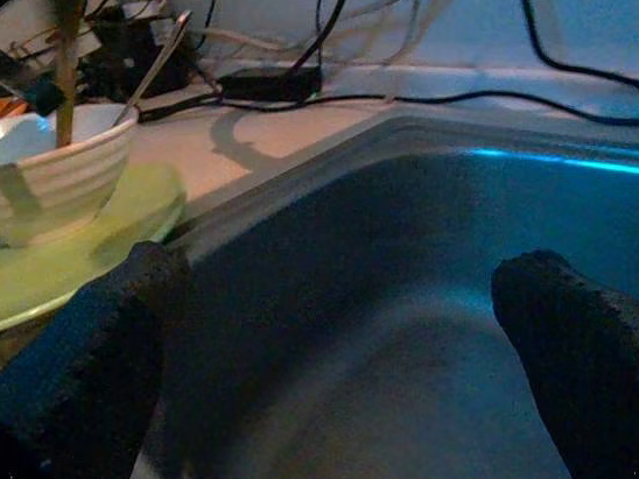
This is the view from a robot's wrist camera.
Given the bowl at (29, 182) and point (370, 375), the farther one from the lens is point (370, 375).
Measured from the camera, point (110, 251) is 0.27 m away.
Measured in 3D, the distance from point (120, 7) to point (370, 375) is 0.62 m.
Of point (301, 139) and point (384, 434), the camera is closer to point (384, 434).
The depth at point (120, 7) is 0.67 m.
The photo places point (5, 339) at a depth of 0.21 m.
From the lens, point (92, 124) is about 0.33 m away.
